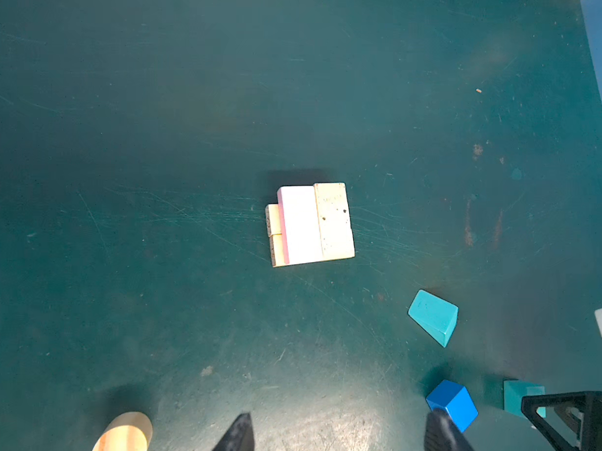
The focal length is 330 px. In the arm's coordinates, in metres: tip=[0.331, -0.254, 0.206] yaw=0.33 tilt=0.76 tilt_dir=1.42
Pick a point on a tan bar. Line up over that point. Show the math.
Tan bar: at (334, 220)
Going straight down, the gripper lands at: (241, 343)
Offset right in the picture ≈ 0.068 m
Offset up in the picture ≈ 0.095 m
Picture right, in the arm's axes = (cos(yaw), sin(yaw)) = (cos(0.33), sin(0.33)) = (0.946, 0.324)
Picture up, in the arm's axes = (-sin(yaw), cos(yaw)) = (-0.324, 0.946)
Move = offset right × picture right + offset up × picture up = 0.068 × (0.946, 0.324) + 0.095 × (-0.324, 0.946) = (0.034, 0.112) m
Target = tip + move = (0.331, -0.254) + (0.034, 0.112) = (0.365, -0.142) m
Distance to move = √(0.034² + 0.112²) = 0.117 m
Lined up before moving (within 0.02 m)? 0.117 ≥ 0.02, so no
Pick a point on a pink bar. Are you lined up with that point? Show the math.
Pink bar: at (298, 224)
Going straight down, the gripper lands at: (241, 343)
Offset right in the picture ≈ 0.037 m
Offset up in the picture ≈ 0.089 m
Picture right, in the arm's axes = (cos(yaw), sin(yaw)) = (cos(0.33), sin(0.33)) = (0.946, 0.324)
Picture up, in the arm's axes = (-sin(yaw), cos(yaw)) = (-0.324, 0.946)
Move = offset right × picture right + offset up × picture up = 0.037 × (0.946, 0.324) + 0.089 × (-0.324, 0.946) = (0.006, 0.096) m
Target = tip + move = (0.331, -0.254) + (0.006, 0.096) = (0.337, -0.158) m
Distance to move = √(0.006² + 0.096²) = 0.096 m
Lined up (within 0.02 m)? 0.096 ≥ 0.02, so no
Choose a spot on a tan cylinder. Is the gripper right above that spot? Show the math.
Tan cylinder: at (121, 445)
Going straight down, the gripper lands at: (241, 343)
Offset right in the picture ≈ -0.074 m
Offset up in the picture ≈ -0.051 m
Picture right, in the arm's axes = (cos(yaw), sin(yaw)) = (cos(0.33), sin(0.33)) = (0.946, 0.324)
Picture up, in the arm's axes = (-sin(yaw), cos(yaw)) = (-0.324, 0.946)
Move = offset right × picture right + offset up × picture up = -0.074 × (0.946, 0.324) + (-0.051) × (-0.324, 0.946) = (-0.053, -0.072) m
Target = tip + move = (0.331, -0.254) + (-0.053, -0.072) = (0.278, -0.326) m
Distance to move = √((-0.053)² + (-0.072)²) = 0.089 m
Lined up (within 0.02 m)? 0.089 ≥ 0.02, so no
